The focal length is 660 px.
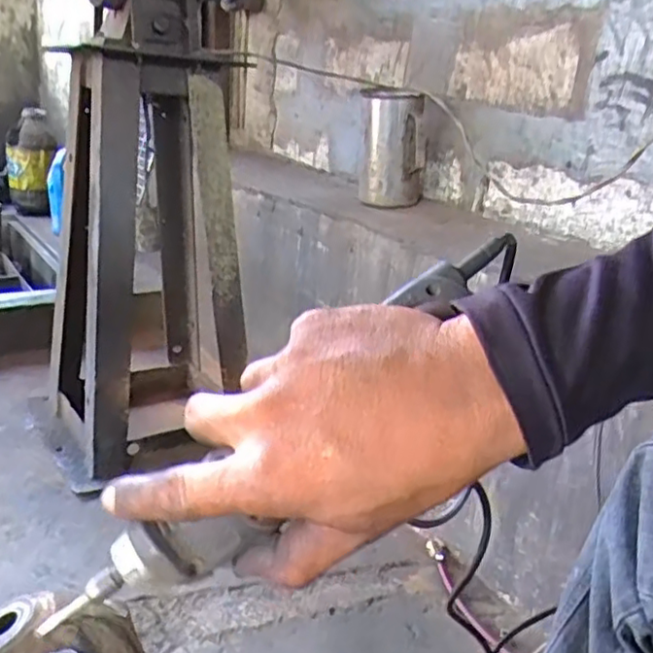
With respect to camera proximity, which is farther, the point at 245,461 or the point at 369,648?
the point at 369,648

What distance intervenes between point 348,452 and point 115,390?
1.103m

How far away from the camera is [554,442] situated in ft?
0.810

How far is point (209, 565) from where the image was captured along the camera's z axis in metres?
0.282

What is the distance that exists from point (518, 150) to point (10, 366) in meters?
1.390

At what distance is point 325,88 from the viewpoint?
156.0 cm

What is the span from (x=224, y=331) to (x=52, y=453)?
17.04 inches

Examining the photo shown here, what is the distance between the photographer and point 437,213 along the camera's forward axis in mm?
1274

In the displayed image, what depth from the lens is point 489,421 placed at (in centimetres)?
23.8

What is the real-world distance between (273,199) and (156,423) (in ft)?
1.950

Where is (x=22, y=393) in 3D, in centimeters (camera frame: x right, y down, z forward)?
(-73.9, 16.2, 159.7)

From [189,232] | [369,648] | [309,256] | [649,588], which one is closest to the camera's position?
[649,588]

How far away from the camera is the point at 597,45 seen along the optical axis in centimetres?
91.4

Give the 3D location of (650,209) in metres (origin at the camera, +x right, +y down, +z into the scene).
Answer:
(0.477, -0.172, 0.965)

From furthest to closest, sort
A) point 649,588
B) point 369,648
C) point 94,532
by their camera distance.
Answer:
1. point 94,532
2. point 369,648
3. point 649,588

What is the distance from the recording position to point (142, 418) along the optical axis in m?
1.537

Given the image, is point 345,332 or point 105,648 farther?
point 105,648

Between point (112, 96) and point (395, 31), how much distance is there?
599mm

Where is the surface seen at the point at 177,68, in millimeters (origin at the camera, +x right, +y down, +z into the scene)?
(-259, -448, 1138)

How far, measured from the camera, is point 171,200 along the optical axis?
58.75 inches

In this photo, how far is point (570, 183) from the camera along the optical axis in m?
1.059

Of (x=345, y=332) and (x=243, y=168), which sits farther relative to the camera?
(x=243, y=168)

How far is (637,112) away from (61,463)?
3.923 feet
